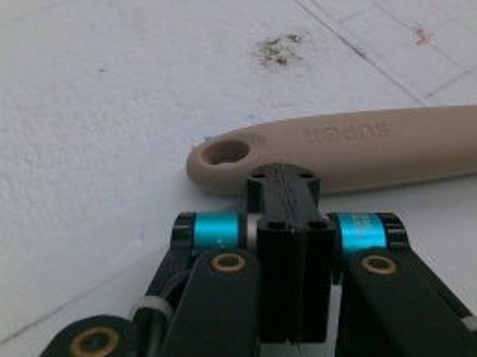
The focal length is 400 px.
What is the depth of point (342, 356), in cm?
7.2
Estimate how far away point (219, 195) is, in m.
0.102
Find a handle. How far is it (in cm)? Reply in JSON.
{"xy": [385, 147], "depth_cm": 9.6}
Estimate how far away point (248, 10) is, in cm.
16.5
